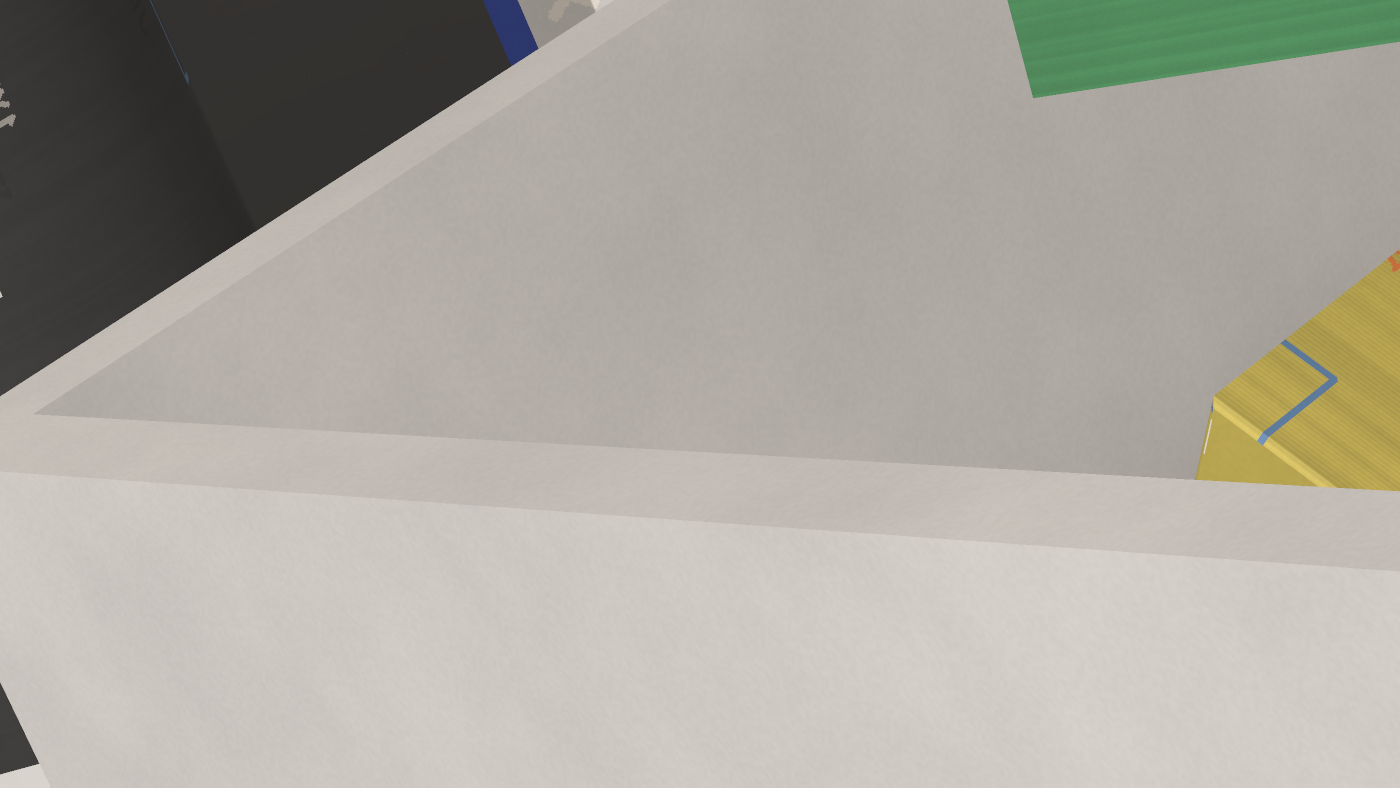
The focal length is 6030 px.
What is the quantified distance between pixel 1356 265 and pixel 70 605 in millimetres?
232

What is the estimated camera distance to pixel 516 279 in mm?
791

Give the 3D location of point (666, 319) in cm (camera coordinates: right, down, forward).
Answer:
(-0.4, -1.0, 80.7)

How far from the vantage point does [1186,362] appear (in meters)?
0.864

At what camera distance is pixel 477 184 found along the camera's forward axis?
787 millimetres

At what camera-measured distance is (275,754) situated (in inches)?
28.19

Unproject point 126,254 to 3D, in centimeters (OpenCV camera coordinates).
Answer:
(-8.2, -2.0, 86.2)

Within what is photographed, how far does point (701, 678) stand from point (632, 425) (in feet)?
0.557

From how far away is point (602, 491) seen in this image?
25.20 inches

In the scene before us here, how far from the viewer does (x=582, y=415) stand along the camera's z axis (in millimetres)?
799

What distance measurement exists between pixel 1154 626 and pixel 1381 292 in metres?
0.110

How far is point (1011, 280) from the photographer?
84.3cm

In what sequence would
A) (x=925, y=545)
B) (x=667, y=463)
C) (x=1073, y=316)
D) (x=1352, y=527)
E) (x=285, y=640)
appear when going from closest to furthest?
(x=1352, y=527) → (x=925, y=545) → (x=667, y=463) → (x=285, y=640) → (x=1073, y=316)

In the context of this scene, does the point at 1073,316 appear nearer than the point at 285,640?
No

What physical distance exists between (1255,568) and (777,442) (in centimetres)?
26.8

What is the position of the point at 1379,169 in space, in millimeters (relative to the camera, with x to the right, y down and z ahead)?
(100, -33, 886)

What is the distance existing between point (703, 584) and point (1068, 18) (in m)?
0.114

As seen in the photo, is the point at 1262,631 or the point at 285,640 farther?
the point at 285,640

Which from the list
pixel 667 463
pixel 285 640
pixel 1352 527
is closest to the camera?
pixel 1352 527

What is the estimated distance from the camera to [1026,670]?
1.937 ft

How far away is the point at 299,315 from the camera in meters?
0.771

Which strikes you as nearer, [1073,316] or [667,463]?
[667,463]

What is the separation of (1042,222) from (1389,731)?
0.300 meters
